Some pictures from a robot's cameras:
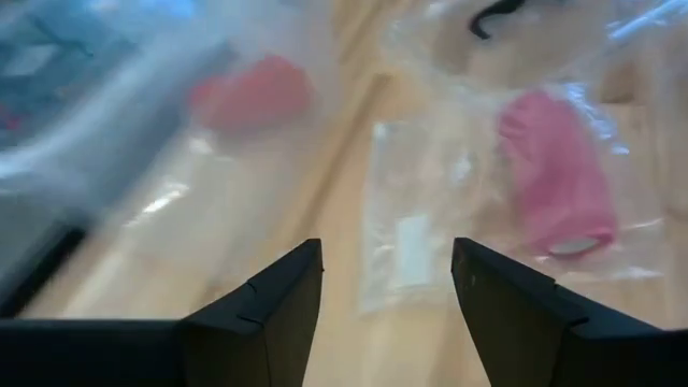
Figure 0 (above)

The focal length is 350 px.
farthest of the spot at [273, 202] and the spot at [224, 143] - the spot at [224, 143]
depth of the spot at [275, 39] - 34 cm
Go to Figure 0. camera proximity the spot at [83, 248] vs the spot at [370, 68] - the spot at [83, 248]
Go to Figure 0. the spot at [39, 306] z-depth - 28 cm
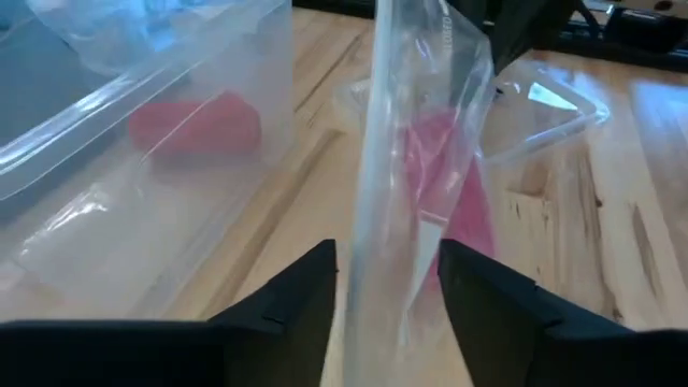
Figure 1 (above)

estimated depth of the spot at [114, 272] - 25 cm
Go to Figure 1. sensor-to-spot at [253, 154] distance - 33 cm
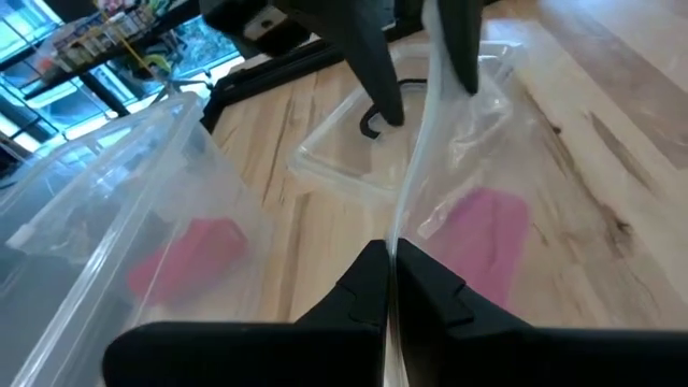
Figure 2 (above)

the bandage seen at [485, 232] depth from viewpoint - 27 cm
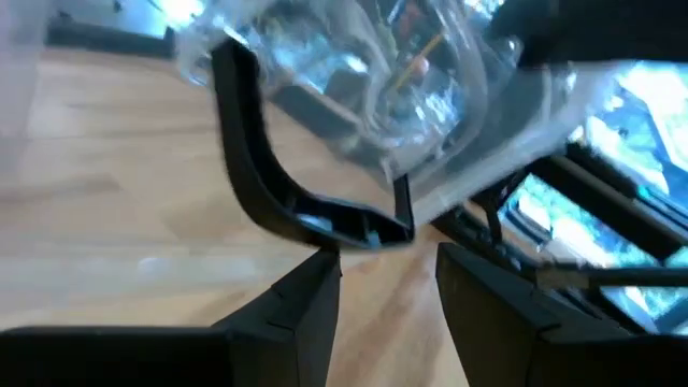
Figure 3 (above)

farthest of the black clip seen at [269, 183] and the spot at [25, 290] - the spot at [25, 290]
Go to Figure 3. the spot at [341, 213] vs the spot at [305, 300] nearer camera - the spot at [305, 300]
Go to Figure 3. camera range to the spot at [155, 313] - 18 cm
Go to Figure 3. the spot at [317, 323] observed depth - 7 cm
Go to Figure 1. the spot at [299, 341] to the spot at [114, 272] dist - 24 cm
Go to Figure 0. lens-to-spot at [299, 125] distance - 34 cm
